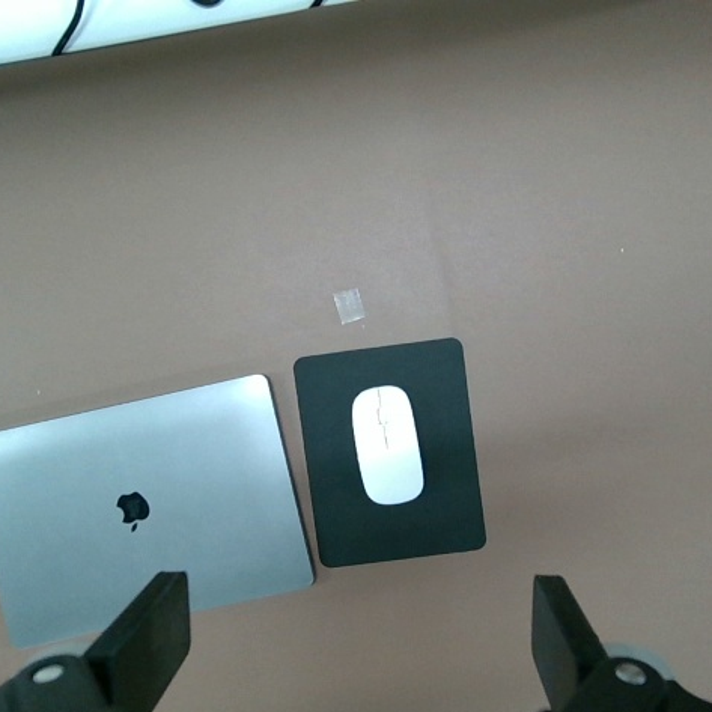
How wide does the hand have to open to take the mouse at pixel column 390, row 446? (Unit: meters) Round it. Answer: 0.06 m wide.
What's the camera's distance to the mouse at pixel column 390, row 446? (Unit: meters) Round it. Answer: Estimated at 0.54 m.
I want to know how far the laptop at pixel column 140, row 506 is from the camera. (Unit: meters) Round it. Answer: Its depth is about 0.56 m.
